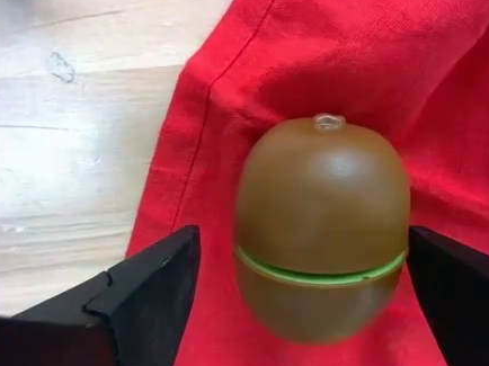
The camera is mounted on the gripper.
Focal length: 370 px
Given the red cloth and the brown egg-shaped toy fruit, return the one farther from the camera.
The red cloth is farther.
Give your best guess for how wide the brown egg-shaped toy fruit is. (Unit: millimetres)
About 46 millimeters across.
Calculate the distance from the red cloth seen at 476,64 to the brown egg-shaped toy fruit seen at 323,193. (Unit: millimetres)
Estimated: 69 millimeters.
